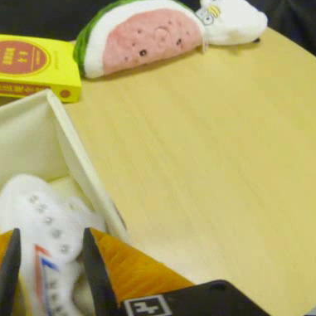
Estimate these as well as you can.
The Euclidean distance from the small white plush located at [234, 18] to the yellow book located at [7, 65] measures 52.2 centimetres.
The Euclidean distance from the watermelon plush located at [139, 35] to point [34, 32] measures 36.0 centimetres.
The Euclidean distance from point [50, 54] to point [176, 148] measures 31.0 centimetres.
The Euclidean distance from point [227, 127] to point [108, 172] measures 21.3 centimetres.
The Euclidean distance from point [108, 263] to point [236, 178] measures 29.4 centimetres.
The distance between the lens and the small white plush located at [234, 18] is 54.2 centimetres.
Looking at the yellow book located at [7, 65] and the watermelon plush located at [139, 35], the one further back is the watermelon plush.
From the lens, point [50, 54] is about 44.1 centimetres away.
